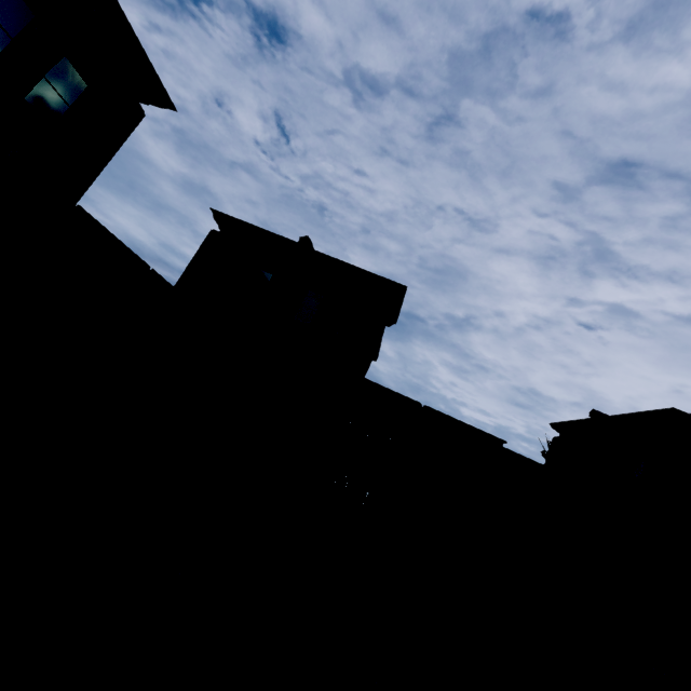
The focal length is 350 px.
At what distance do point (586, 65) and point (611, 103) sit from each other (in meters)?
9.61

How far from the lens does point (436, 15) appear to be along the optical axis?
252 feet

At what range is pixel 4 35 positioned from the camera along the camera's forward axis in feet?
28.3

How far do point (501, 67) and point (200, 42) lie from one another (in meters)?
68.4

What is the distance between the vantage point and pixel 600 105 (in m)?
74.9

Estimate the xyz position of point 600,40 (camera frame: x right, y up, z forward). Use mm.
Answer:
(53120, 63452, 71875)

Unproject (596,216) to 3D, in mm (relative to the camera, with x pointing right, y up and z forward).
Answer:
(57535, 29572, 79188)

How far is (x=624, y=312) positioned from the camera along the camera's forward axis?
7800 centimetres

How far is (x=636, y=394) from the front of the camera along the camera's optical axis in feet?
250

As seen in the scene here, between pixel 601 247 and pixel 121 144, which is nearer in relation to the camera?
pixel 121 144

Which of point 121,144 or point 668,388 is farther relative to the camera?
point 668,388

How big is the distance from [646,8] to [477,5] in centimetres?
3216

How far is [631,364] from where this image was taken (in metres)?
77.2

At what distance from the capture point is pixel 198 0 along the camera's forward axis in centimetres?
7544

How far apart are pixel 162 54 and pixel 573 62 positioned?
90.4 metres

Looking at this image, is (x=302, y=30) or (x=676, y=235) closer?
(x=676, y=235)

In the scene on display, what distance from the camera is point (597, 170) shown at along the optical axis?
7781 centimetres

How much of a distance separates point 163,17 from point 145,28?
466 cm

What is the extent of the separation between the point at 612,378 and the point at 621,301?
57.3ft

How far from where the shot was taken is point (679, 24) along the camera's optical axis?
220 ft

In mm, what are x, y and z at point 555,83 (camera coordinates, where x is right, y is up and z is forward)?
(46460, 57925, 76438)
